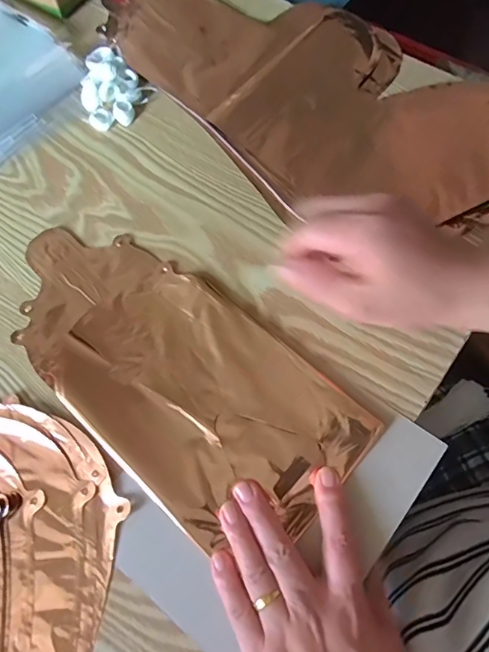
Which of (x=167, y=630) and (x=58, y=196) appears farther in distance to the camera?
(x=58, y=196)

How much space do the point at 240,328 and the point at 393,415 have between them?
0.412 feet

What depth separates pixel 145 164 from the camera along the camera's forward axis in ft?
1.380

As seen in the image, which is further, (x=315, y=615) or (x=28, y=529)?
(x=28, y=529)

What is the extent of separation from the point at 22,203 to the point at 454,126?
15.37 inches

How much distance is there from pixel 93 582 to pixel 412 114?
454 millimetres

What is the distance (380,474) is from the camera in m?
0.307

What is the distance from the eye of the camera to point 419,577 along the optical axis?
34.7 cm

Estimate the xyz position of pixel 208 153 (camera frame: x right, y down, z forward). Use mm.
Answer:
(-32, -157, 421)

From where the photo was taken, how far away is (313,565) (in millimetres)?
290

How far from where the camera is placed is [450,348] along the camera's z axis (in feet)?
1.111

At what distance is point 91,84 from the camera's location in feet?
1.451

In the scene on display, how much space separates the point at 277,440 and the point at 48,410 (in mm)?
168

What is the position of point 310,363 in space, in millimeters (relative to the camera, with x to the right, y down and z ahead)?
(48, 27, 338)

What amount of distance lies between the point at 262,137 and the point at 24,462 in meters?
0.326

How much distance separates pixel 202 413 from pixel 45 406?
0.117 meters

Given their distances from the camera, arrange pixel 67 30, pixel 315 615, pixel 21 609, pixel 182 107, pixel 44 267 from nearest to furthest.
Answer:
pixel 315 615 → pixel 21 609 → pixel 44 267 → pixel 182 107 → pixel 67 30

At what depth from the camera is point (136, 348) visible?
0.348m

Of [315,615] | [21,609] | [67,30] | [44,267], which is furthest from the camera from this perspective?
[67,30]

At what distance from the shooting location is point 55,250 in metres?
0.385

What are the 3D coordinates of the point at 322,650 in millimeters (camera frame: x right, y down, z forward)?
(42, 176, 250)

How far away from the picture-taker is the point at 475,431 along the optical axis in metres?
0.507
